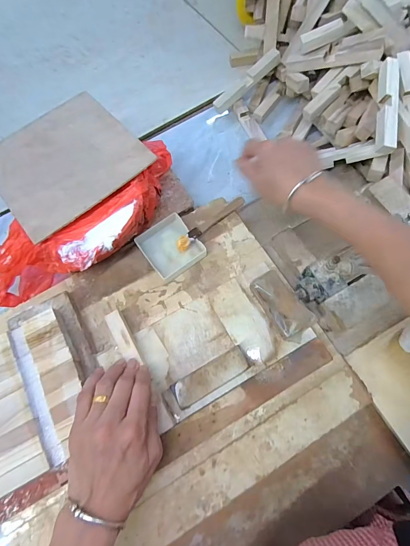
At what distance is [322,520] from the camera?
1.107 ft

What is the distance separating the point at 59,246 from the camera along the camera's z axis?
14.20 inches

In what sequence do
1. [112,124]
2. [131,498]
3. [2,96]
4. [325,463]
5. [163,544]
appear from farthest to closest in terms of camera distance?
[2,96]
[112,124]
[325,463]
[163,544]
[131,498]

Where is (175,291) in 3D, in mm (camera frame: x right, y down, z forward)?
(-39, 24, 405)

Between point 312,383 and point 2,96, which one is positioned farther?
point 2,96

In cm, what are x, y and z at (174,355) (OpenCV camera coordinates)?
(-3.8, 10.1, 37.2)

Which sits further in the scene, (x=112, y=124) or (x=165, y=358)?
(x=112, y=124)

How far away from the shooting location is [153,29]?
25.56 inches

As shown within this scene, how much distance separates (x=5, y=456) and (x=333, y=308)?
0.390 m

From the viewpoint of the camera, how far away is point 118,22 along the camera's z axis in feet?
2.142

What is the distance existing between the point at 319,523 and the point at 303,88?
0.587 metres

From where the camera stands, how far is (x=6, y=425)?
0.322 metres

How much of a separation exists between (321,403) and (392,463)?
107 millimetres

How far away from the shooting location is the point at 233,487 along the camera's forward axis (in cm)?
32.8

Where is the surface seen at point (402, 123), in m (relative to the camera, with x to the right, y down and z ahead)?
(0.266, -0.202, 0.410)

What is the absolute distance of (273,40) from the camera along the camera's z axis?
546mm

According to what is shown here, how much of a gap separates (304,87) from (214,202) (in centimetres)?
23.7

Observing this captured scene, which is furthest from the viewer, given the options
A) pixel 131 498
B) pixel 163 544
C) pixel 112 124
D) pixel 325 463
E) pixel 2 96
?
pixel 2 96

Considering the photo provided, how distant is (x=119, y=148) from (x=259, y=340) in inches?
12.24

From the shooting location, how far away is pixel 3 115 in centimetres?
58.8

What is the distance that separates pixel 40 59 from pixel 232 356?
72.5cm

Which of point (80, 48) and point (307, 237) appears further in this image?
point (80, 48)

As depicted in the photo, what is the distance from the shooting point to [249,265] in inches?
16.23
